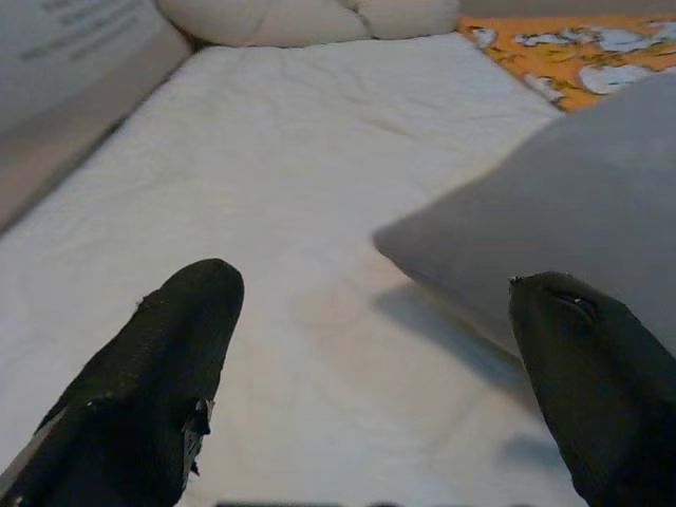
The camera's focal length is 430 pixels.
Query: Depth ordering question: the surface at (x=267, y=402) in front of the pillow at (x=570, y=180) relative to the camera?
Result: No
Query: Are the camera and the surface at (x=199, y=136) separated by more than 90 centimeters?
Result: No
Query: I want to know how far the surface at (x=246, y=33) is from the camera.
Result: 104.9 centimeters
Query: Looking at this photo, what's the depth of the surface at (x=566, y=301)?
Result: 8.1 centimeters
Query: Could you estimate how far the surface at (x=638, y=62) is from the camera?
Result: 82.4 centimeters
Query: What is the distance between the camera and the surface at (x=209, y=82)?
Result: 86.8 centimeters
